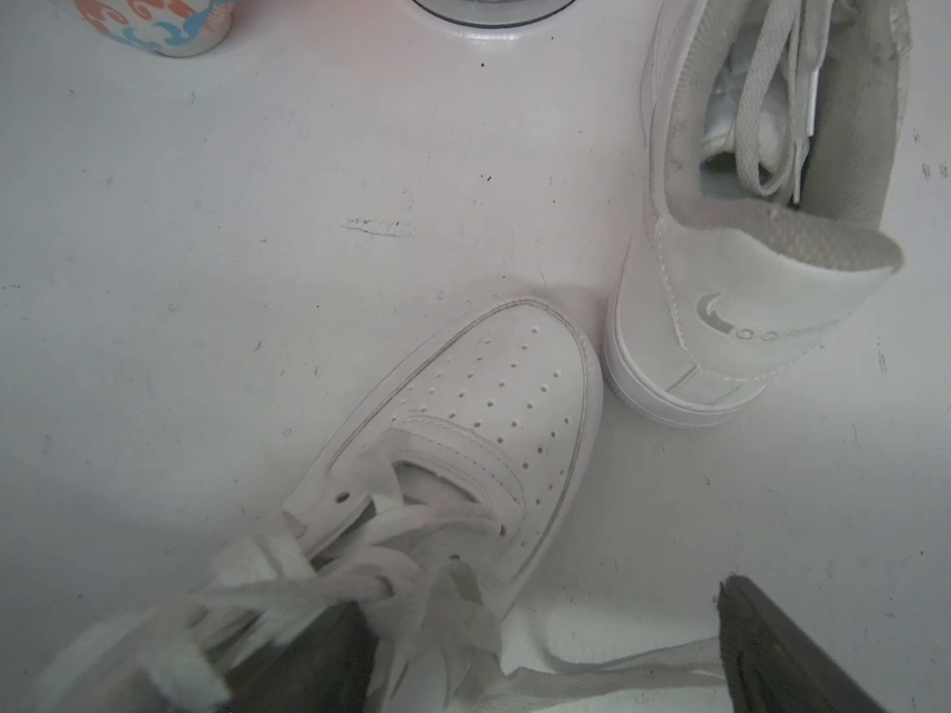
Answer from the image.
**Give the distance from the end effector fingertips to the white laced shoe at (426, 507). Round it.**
approximately 4 cm

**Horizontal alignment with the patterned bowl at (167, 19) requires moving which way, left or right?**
left

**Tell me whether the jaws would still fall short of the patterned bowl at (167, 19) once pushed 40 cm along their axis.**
no

